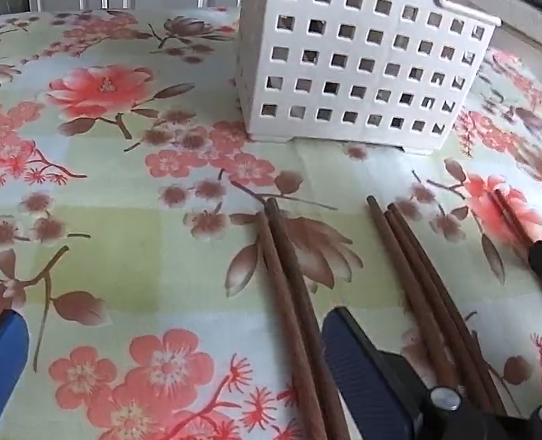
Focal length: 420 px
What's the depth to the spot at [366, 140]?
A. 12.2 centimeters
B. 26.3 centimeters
B. 26.3 centimeters
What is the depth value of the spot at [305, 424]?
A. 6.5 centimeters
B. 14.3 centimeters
B. 14.3 centimeters
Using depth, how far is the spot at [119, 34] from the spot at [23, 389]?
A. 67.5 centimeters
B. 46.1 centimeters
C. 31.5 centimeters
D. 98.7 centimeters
C. 31.5 centimeters
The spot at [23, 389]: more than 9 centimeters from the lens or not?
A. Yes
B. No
A. Yes
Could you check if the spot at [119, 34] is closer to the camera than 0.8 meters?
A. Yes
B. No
A. Yes
